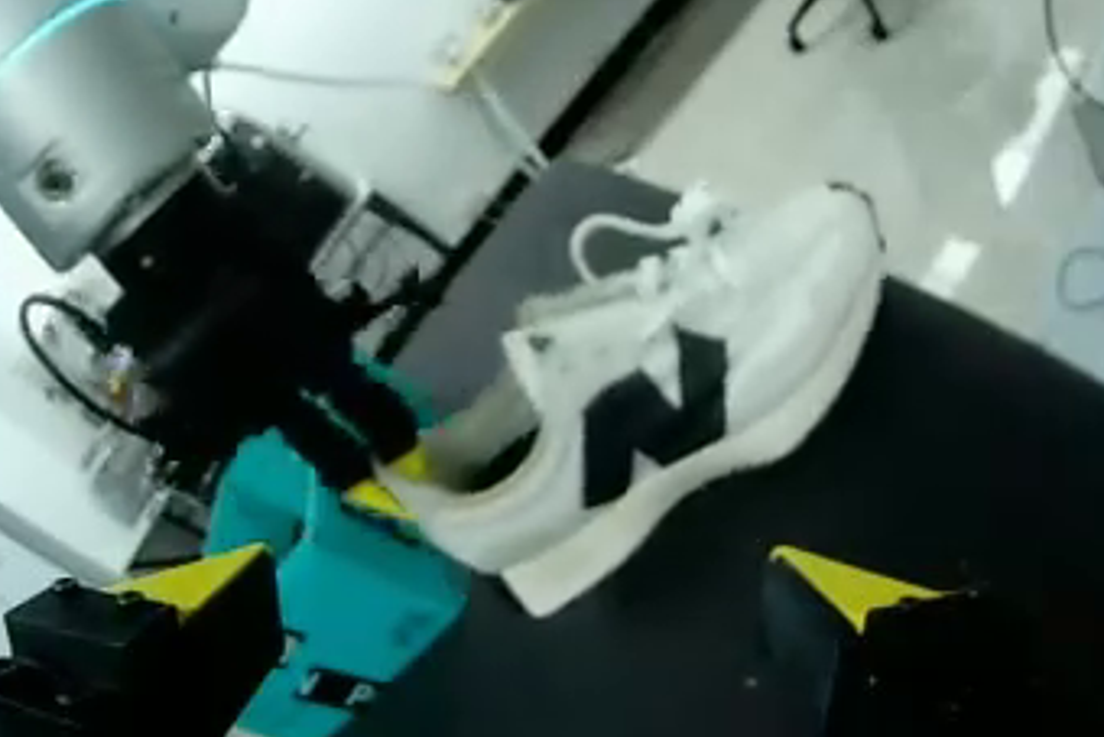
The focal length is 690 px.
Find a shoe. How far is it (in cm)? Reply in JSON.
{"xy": [677, 374], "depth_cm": 31.4}
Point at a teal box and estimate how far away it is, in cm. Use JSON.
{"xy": [368, 595], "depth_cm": 51.6}
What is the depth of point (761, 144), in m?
2.030
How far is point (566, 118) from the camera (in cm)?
340.2
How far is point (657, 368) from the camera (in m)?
0.315
